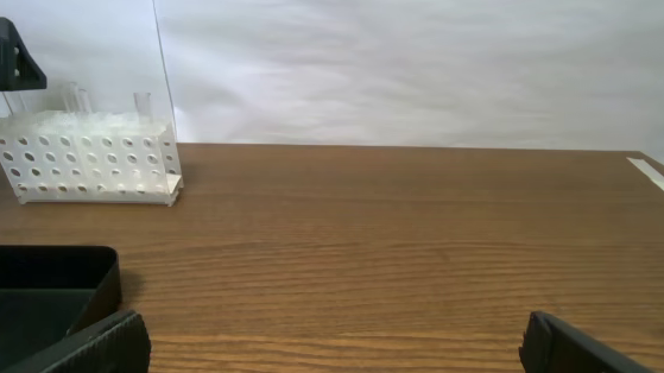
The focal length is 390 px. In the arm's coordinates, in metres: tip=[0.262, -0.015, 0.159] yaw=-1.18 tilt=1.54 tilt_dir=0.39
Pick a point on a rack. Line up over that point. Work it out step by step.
Rack: pixel (87, 158)
Where the gripper would land: below the image
Gap right in the image ≈ -0.271 m
Gap up in the image ≈ 0.321 m
Image right, in the arm's axes = (cos(yaw), sin(yaw)) = (cos(-1.18), sin(-1.18)) = (0.381, -0.925)
Image up, in the arm's axes = (-sin(yaw), cos(yaw)) = (0.925, 0.381)
Move = gap right * image right + gap up * image up = -0.271 * (0.381, -0.925) + 0.321 * (0.925, 0.381) = (0.194, 0.373) m
Goal = tip + move = (0.262, -0.015) + (0.194, 0.373) = (0.456, 0.358) m
Length of the move = sqrt(0.194^2 + 0.373^2) = 0.420 m
Lined up to begin with (within 0.02 m)? 0.420 >= 0.02, so no
